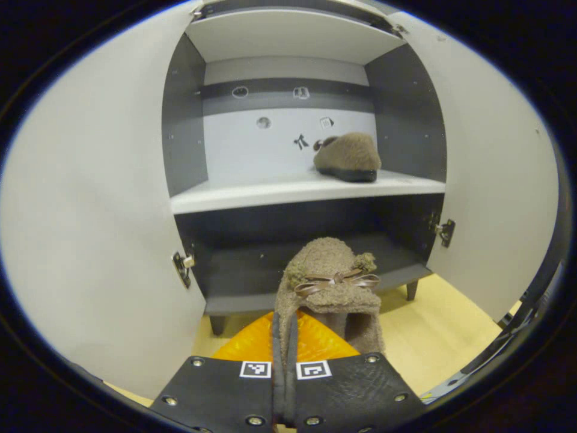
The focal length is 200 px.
[request] Find the shoe cabinet. Give the pixel, then the depth in centimeters. Answer can't see it if you can't see it.
[reply] column 301, row 156, 47.7 cm
[request] Am I right that the spot at pixel column 428, row 125 is closer to the camera than the spot at pixel column 414, row 140, or not? Write 1 for yes and 0 for no.
[reply] 1
[request] How far off is the spot at pixel column 236, row 133 from the spot at pixel column 309, row 189?
[reply] 32.8 cm
